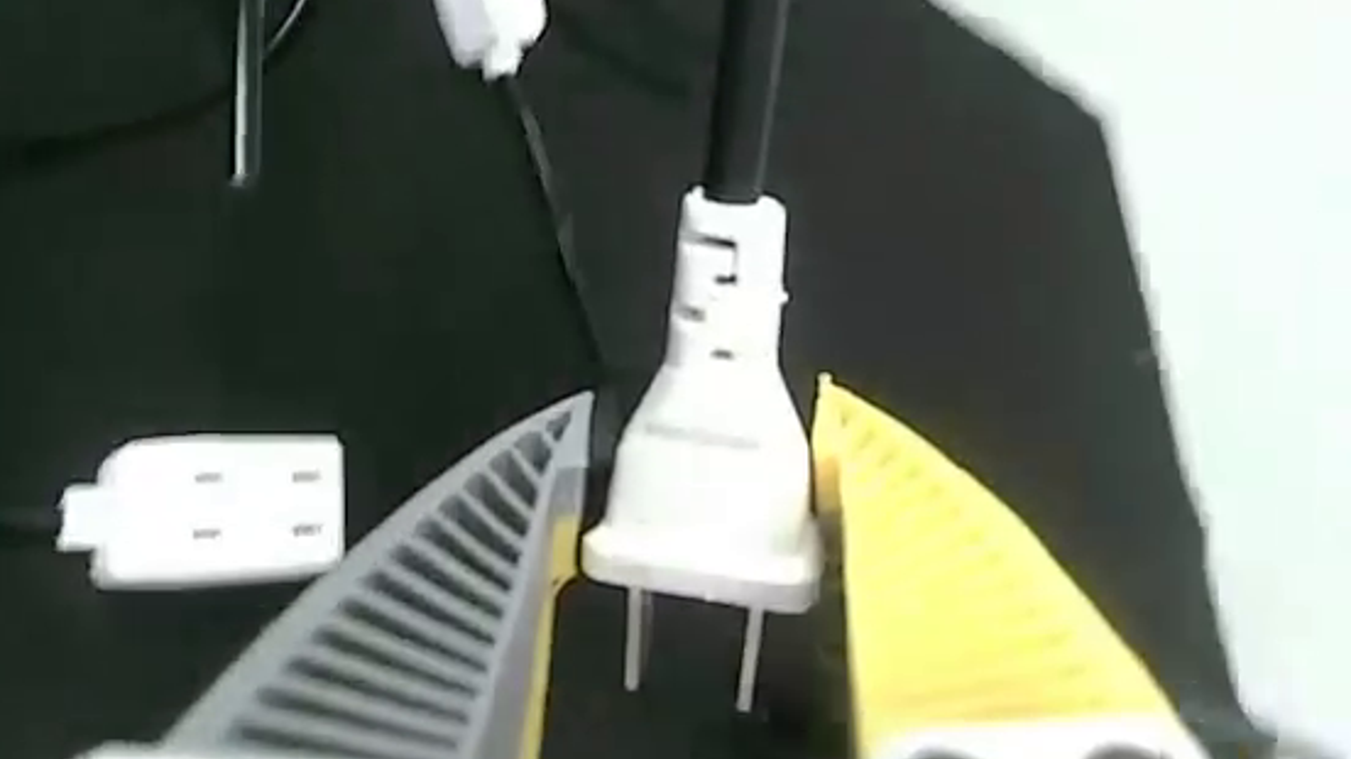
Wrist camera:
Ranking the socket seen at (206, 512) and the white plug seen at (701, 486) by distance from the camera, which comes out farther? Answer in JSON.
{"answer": "socket"}

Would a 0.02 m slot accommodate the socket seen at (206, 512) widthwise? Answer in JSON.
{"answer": false}

